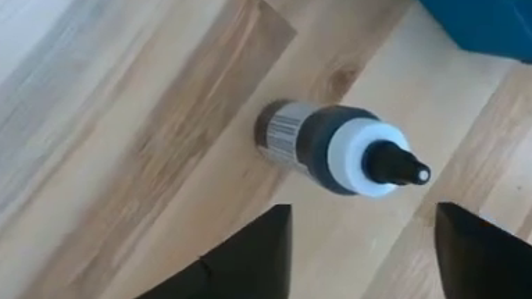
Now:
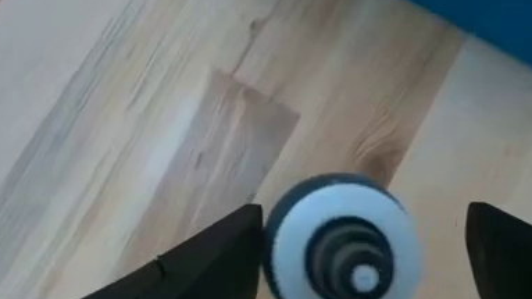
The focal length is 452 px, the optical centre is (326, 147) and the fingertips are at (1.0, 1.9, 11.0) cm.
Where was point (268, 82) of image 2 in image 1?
[278, 0]
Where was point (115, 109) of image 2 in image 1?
out of view
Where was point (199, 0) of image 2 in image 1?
out of view
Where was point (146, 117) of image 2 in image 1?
[179, 3]
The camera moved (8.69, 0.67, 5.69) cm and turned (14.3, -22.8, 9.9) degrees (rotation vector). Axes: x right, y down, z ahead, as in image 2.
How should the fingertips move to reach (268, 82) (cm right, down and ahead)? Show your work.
Match in image 1: (278, 0)
Lens distortion: small
With the camera's turn undone = (278, 0) rotated by (-14.3, 22.8, -9.9) degrees = (445, 111)
Disparity in x = 445 − 268 = 177 px
Pixels from centre = 445 − 326 = 119 px
Depth = (focal length × move right − pixels from centre × move ahead) ÷ disparity = (452 × 8.69 − 119 × 5.69) ÷ 177 = (3927.88 − 677.11) ÷ 177 = 3250.77 ÷ 177 = 18.4 cm
Right of the camera = (x − centre x) × depth ÷ focal length = (268 − 326) × 18.4 ÷ 452 = -2.4 cm
Down from the camera = (y − centre y) × depth ÷ focal length = (82 − 147) × 18.4 ÷ 452 = -2.6 cm
Offset = (right, down, depth) − fingertips = (-2.4, -2.6, 18.4) − (1.0, 1.9, 11.0) = (-3.4, -4.5, 7.4) cm
Between the fingers? no
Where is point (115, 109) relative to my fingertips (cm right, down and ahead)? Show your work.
Match in image 1: out of view, so can't triangulate
Depth ≈ 18.0 cm
Right of the camera = (x − centre x) × depth ÷ focal length = (115 − 326) × 18.0 ÷ 452 = -8.4 cm
Down from the camera = (y − centre y) × depth ÷ focal length = (109 − 147) × 18.0 ÷ 452 = -1.5 cm
Offset = (right, down, depth) − fingertips = (-8.4, -1.5, 18.0) − (1.0, 1.9, 11.0) = (-9.4, -3.4, 7.0) cm
Between the fingers? no
